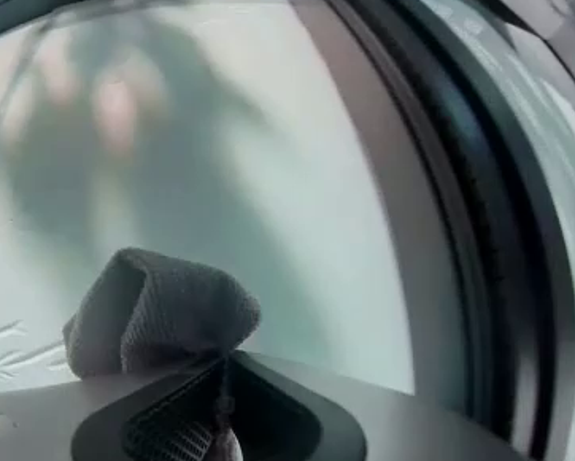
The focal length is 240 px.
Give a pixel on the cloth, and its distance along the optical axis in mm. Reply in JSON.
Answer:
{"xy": [165, 309], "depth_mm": 85}

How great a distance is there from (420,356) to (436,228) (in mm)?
93

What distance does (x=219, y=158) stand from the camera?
0.180m

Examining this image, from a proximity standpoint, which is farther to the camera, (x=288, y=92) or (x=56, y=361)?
(x=288, y=92)

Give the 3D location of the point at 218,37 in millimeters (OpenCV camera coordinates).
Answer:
(-70, -230, 232)

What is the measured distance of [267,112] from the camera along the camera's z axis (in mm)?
206

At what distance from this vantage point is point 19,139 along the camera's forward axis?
136 mm

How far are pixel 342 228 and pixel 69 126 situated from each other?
260 mm

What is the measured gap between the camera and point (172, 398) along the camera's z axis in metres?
0.061

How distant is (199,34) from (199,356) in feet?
1.078

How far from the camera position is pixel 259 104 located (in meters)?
0.208

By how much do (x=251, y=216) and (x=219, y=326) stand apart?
9.4 cm

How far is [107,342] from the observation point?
0.079 m

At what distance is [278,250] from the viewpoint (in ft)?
0.553

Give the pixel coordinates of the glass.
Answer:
(202,139)

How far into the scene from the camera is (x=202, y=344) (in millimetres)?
90

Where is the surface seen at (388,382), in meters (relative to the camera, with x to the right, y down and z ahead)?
(0.079, 0.110, 0.160)

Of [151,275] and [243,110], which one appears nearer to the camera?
[151,275]

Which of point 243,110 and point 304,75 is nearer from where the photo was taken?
point 243,110
